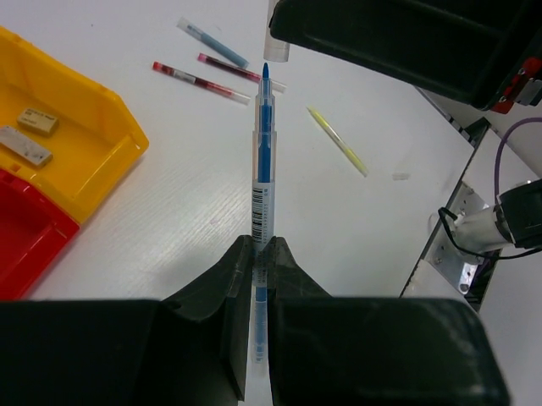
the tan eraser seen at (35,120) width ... 2.3 centimetres
